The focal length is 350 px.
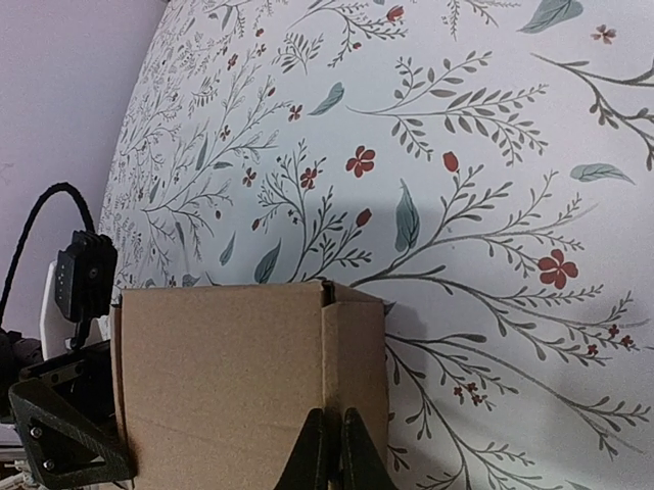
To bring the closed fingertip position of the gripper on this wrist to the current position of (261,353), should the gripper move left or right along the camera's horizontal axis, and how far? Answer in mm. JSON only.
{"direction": "left", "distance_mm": 23}

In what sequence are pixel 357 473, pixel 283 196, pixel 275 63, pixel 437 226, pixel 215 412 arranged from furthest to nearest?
pixel 275 63 → pixel 283 196 → pixel 437 226 → pixel 215 412 → pixel 357 473

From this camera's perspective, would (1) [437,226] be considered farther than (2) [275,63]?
No

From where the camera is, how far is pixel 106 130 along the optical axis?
0.56 m

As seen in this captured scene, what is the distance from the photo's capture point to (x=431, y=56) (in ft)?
0.49

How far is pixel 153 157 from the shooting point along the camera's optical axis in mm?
377

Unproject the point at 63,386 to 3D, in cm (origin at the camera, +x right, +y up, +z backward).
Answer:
(-15.5, -8.4, -15.1)

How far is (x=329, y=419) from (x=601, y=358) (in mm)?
95

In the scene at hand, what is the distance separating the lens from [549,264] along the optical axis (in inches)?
4.26

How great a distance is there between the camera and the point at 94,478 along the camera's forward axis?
4.73 inches

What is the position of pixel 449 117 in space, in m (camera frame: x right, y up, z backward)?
(0.054, 0.055, -0.142)

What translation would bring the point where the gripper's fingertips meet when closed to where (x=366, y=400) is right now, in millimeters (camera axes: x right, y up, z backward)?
(12, -4, -23)

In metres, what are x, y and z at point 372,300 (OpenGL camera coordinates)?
(0.018, -0.023, -0.139)

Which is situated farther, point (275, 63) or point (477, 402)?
point (275, 63)

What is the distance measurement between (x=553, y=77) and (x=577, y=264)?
0.250 feet

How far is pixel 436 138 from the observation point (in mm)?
145

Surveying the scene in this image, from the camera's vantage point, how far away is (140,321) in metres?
0.13

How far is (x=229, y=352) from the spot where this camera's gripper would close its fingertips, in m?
0.04

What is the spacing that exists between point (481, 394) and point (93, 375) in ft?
0.73

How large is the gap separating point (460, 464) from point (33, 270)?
70.5 centimetres

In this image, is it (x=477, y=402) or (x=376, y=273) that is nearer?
(x=477, y=402)

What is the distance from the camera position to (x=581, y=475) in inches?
3.29

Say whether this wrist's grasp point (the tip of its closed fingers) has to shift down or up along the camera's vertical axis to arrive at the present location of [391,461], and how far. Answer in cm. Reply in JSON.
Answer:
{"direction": "down", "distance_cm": 4.7}

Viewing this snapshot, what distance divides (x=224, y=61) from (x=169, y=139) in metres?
0.11

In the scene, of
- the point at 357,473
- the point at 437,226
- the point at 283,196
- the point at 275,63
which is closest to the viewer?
the point at 357,473

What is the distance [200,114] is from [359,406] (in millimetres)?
296

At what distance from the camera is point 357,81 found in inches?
7.09
